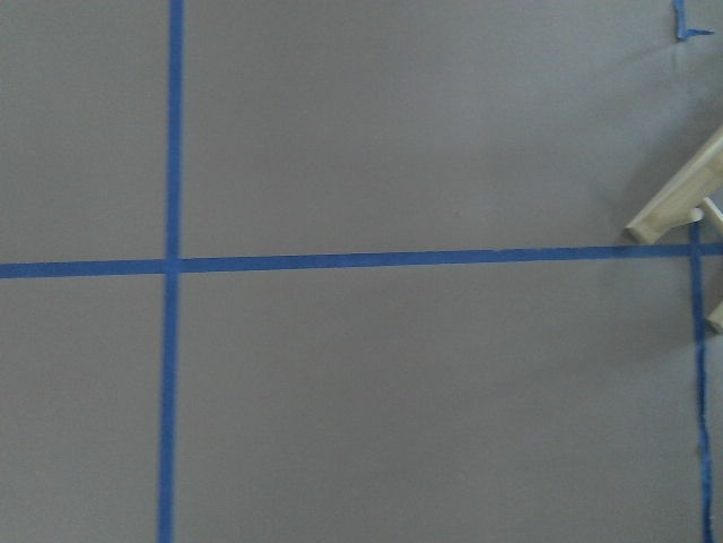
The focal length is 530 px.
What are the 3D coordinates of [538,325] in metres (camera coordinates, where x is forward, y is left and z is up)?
(0.397, -0.133, -0.038)

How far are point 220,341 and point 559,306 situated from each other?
0.252 m

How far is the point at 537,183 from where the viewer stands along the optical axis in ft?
1.330

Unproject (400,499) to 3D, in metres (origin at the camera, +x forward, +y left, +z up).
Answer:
(0.374, -0.027, -0.160)

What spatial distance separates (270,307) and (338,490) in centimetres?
13.7

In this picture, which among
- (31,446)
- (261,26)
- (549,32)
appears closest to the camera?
(31,446)

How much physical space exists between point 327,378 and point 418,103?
215 millimetres

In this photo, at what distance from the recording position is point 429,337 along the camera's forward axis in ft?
1.265

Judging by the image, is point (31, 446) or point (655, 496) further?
point (655, 496)

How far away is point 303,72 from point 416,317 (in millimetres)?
198

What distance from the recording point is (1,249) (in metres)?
0.350

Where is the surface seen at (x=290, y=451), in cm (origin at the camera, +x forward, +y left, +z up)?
(36.6, 5.0, -12.3)

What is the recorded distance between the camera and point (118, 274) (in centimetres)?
35.9

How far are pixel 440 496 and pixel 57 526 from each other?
0.848ft

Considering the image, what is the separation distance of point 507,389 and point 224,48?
32.5 centimetres

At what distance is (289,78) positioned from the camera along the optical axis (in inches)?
15.17

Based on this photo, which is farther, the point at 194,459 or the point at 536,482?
the point at 536,482

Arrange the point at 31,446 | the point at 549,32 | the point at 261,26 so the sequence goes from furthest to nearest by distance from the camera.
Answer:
the point at 549,32 > the point at 261,26 > the point at 31,446

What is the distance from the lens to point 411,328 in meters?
0.384

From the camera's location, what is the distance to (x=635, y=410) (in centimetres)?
40.3

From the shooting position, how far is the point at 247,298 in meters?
0.370

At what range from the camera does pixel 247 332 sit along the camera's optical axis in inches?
14.49
